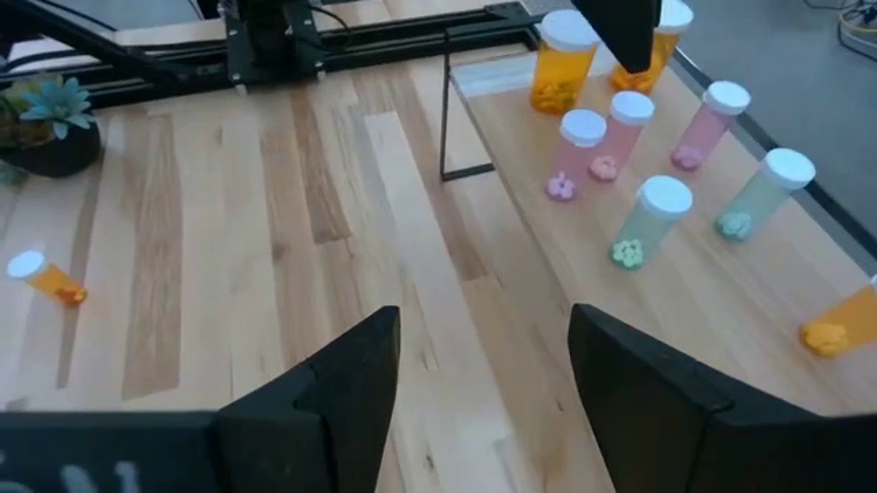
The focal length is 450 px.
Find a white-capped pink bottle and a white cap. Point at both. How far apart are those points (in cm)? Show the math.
White-capped pink bottle: pixel (726, 96), depth ≈ 28.7 cm
White cap: pixel (583, 123), depth ≈ 26.8 cm
Gap across the image ≈ 10.3 cm
Depth gap = 28.7 − 26.8 = 1.9 cm
Total distance = √(gap across the image² + depth gap²) = √(10.3² + 1.9²) = 10.5 cm
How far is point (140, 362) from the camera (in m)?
0.386
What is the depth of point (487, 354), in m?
0.402
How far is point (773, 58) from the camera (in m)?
2.165
